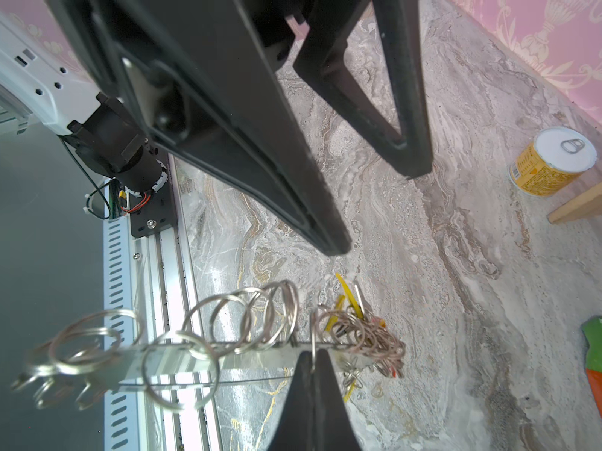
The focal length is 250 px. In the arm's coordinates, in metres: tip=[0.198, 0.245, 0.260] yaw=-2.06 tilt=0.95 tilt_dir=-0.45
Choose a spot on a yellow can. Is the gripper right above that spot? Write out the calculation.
Yellow can: pixel (560, 154)
Where the gripper would land: (320, 362)
Gap right in the image ≈ 0.334 m
Gap up in the image ≈ 0.236 m
Image right, in the arm's axes = (cos(yaw), sin(yaw)) = (cos(-2.06), sin(-2.06)) = (-0.470, -0.883)
Image up, in the arm's axes = (-sin(yaw), cos(yaw)) = (0.883, -0.470)
Move = gap right * image right + gap up * image up = 0.334 * (-0.470, -0.883) + 0.236 * (0.883, -0.470) = (0.051, -0.406) m
New position = tip + move = (0.198, 0.245) + (0.051, -0.406) = (0.249, -0.161) m
Distance to move = sqrt(0.051^2 + (-0.406)^2) = 0.409 m
Lined up (within 0.02 m)? 0.409 >= 0.02, so no
